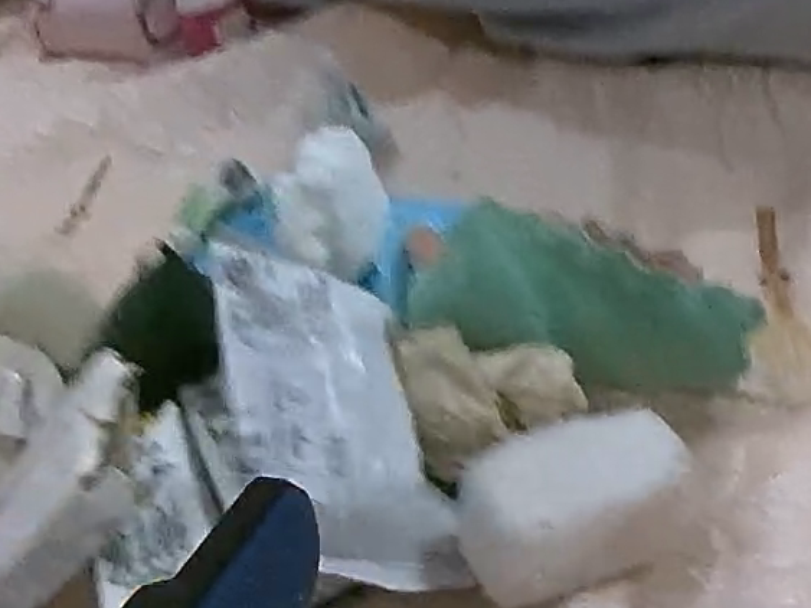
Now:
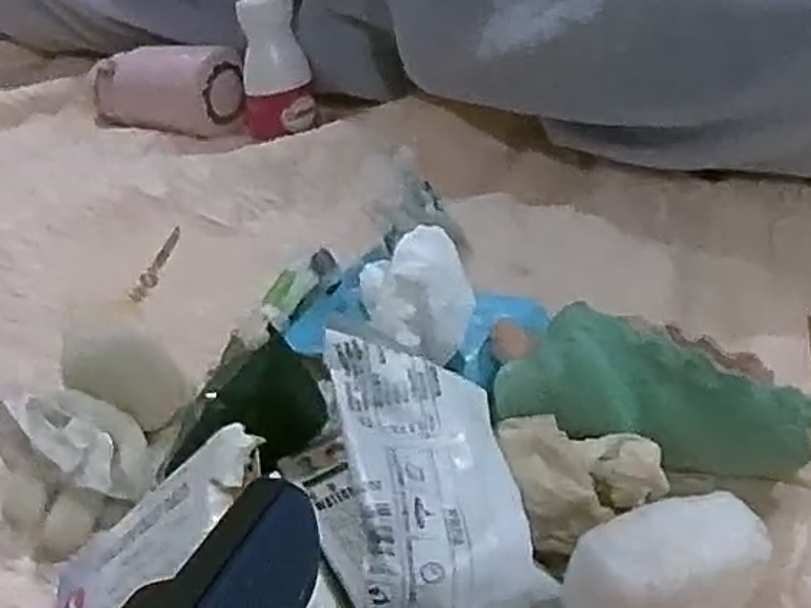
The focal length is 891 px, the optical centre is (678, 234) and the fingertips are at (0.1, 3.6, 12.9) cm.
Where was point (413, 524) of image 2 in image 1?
[289, 454]
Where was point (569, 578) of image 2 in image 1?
[463, 511]
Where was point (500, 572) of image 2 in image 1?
[386, 506]
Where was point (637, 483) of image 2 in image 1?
[547, 400]
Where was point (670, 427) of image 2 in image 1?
[587, 335]
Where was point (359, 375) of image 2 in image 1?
[246, 292]
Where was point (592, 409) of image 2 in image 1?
[500, 318]
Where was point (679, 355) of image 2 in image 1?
[596, 253]
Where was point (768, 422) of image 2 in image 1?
[697, 327]
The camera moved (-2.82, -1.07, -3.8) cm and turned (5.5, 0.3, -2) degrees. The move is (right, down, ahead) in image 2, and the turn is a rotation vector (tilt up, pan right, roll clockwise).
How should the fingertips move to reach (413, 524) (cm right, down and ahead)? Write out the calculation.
Match in image 1: (289, 454)
Lens distortion: too large to triangulate
Depth ≈ 24.7 cm
Right of the camera ≈ -7.9 cm
Down from the camera ≈ 8.6 cm
From the fingertips = (right, down, depth) − fingertips = (-7.9, 8.6, 24.7) − (0.1, 3.6, 12.9) = (-8.0, 5.0, 11.8) cm
Is that point where the fingertips would close? no
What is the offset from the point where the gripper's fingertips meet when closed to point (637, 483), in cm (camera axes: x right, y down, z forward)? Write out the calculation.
Match in image 1: (547, 400)
Lens distortion: small
Without the rotation = (547, 400) rotated by (-5.5, -0.3, 2) degrees = (532, 486)
Parallax in x = 532 − 637 = -105 px
Pixels from centre = 532 − 678 = -146 px
Depth = (focal length × move right − pixels from centre × move ahead) / parallax = (891 × (-2.82) − (-146) × (-3.8)) / (-105) = (-2512.62 − 554.8) / (-105) = -3067.42 / (-105) = 29.2 cm
Right of the camera ≈ -1.4 cm
Down from the camera ≈ 8.4 cm
From the fingertips = (right, down, depth) − fingertips = (-1.4, 8.4, 29.2) − (0.1, 3.6, 12.9) = (-1.5, 4.8, 16.3) cm
Is that point where the fingertips would close? no
